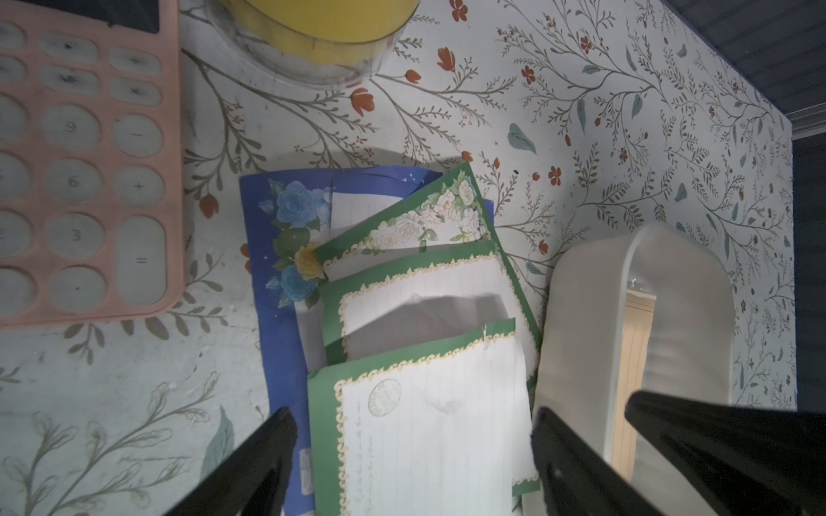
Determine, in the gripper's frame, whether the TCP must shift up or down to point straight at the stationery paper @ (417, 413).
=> down
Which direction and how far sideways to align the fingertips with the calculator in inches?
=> left by 4.9 inches
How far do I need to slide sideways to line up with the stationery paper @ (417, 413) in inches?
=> right by 0.1 inches
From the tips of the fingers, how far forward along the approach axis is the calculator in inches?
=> approximately 2.6 inches
